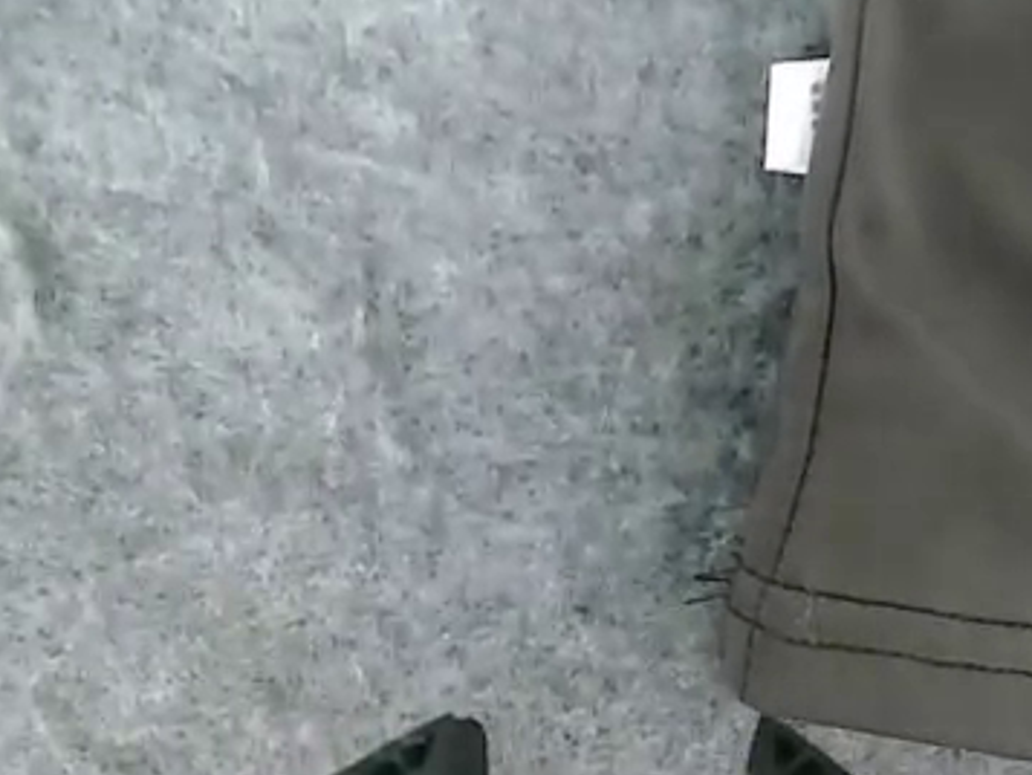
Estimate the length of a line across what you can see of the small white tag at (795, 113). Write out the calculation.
Actual size: about 1.5 cm
Opposite edges: (791, 171), (799, 62)
Size in the image = sqrt((799 - 791)^2 + (171 - 62)^2) = 109 px
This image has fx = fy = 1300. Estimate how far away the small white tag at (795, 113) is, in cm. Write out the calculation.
Distance = focal length * actual size / size in the image = 1300 * 1.5 / 109 = 17.9 cm
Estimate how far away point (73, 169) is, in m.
0.178
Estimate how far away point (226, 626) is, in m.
0.190
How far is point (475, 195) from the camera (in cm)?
18.3
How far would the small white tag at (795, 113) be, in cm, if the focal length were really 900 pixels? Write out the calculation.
Distance = focal length * actual size / size in the image = 900 * 1.5 / 109 = 12.4 cm
